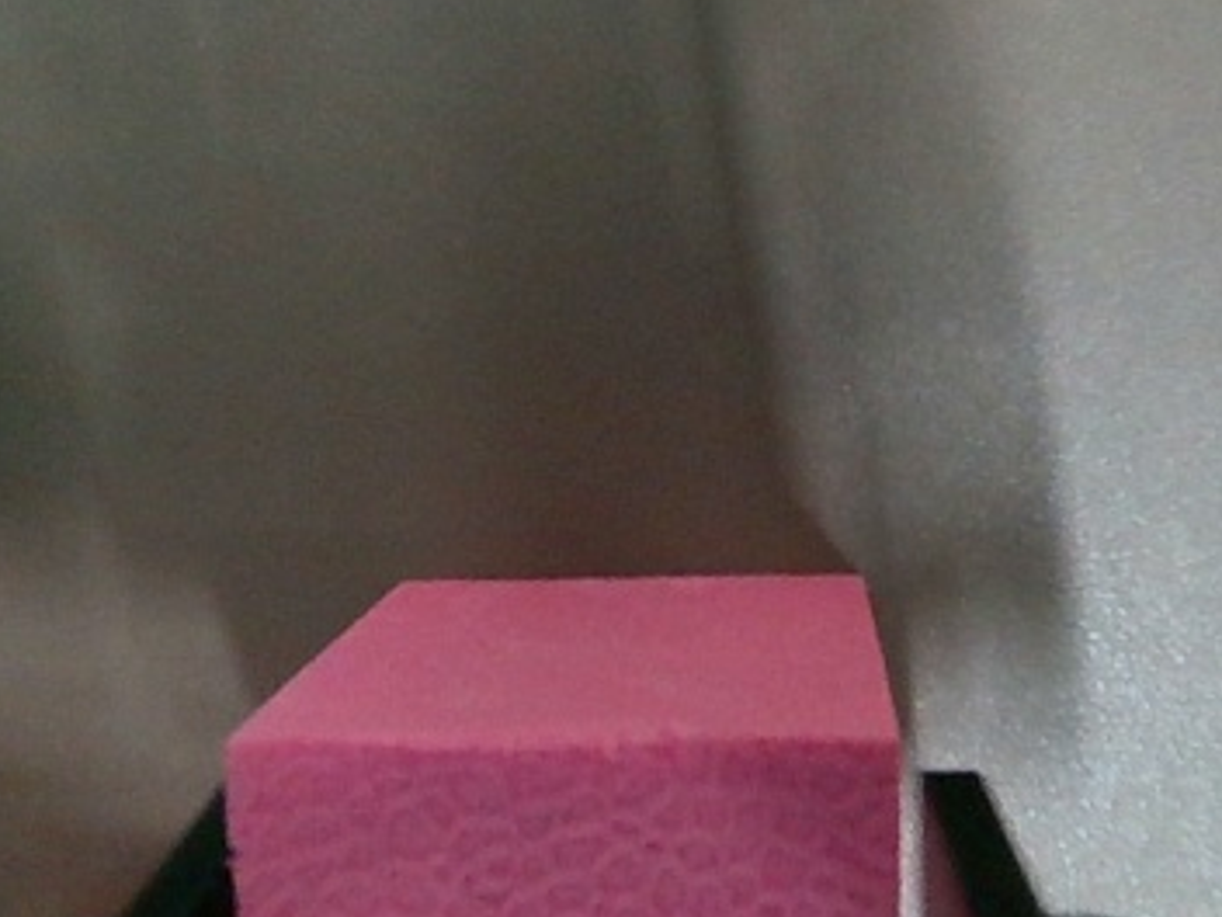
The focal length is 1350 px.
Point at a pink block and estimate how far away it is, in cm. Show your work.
Pixel: (567, 831)
Edge pixels: (234, 864), (897, 864)
Apparent span = 897 − 234 = 663 px
Actual span ≈ 5.8 cm
Distance = focal length × actual span / apparent span = 1350 × 5.8 / 663 = 11.8 cm
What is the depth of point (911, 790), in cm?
17.2
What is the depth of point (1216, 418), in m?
0.170
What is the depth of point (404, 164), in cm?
17.7
